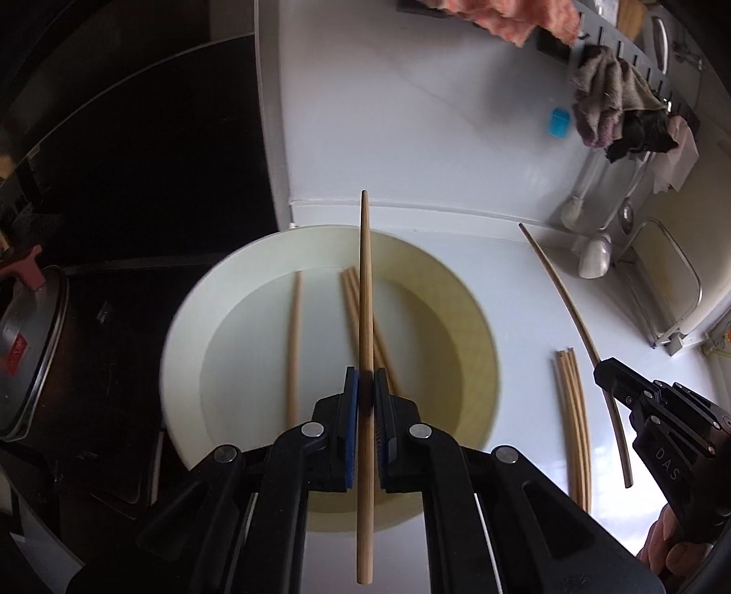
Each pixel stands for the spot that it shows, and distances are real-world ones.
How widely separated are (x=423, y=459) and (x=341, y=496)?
15.3cm

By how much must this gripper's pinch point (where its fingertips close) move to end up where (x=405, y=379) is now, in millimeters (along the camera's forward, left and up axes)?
(117, -37, -31)

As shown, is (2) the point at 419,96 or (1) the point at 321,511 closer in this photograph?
(1) the point at 321,511

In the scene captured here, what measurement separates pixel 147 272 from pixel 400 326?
0.383 m

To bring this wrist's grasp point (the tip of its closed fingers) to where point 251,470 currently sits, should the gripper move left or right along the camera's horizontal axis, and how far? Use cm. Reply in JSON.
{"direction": "left", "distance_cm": 3.3}

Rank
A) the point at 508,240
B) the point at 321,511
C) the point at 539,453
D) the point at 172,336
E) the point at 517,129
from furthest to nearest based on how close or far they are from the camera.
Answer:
the point at 508,240
the point at 517,129
the point at 539,453
the point at 172,336
the point at 321,511

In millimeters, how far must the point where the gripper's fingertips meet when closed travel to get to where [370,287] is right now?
52

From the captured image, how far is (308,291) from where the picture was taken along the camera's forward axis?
30.0cm

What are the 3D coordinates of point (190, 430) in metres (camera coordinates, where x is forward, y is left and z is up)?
(0.174, 0.138, -0.098)

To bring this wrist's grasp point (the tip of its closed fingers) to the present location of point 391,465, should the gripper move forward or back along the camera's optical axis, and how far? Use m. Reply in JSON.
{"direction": "back", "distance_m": 0.062}

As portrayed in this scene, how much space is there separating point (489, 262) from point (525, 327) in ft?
0.391

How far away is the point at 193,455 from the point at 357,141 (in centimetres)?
37.4

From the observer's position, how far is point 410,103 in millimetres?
272

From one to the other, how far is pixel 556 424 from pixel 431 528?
0.298 metres

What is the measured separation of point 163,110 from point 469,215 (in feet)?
1.431

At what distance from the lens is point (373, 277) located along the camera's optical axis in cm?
31.8

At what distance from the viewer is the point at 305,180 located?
1.172 ft

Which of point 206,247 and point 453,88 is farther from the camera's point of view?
point 206,247

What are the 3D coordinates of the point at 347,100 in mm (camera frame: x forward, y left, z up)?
(268, 21, 245)

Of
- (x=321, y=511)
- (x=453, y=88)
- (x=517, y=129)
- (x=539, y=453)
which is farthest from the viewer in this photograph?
(x=517, y=129)

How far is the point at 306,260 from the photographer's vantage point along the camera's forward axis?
12.11 inches

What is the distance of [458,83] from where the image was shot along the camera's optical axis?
24.4cm

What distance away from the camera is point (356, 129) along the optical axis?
0.301m

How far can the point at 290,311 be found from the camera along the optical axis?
28.2 centimetres

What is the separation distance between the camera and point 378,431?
0.083m

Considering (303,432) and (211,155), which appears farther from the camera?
(211,155)

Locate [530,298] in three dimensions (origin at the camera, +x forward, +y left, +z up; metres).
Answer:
(0.357, -0.240, 0.012)
